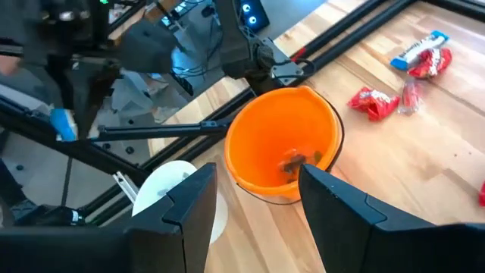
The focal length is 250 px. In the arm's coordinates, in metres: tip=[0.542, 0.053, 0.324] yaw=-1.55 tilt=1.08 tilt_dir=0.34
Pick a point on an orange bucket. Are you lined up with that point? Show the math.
Orange bucket: at (284, 144)
Going straight down, the gripper lands at: (368, 270)
Gap right in the image: about -0.079 m
Gap up in the image: about 0.202 m
Image right, in the arm's axes = (cos(yaw), sin(yaw)) = (cos(-1.55), sin(-1.55)) = (0.021, -1.000)
Image up, in the arm's axes = (-sin(yaw), cos(yaw)) = (1.000, 0.021)
Move = gap right * image right + gap up * image up = -0.079 * (0.021, -1.000) + 0.202 * (1.000, 0.021) = (0.200, 0.083) m
Target = tip + move = (0.542, 0.053) + (0.200, 0.083) = (0.742, 0.136) m
Distance to move = sqrt(0.200^2 + 0.083^2) = 0.217 m
Lined up (within 0.02 m)? 0.217 >= 0.02, so no
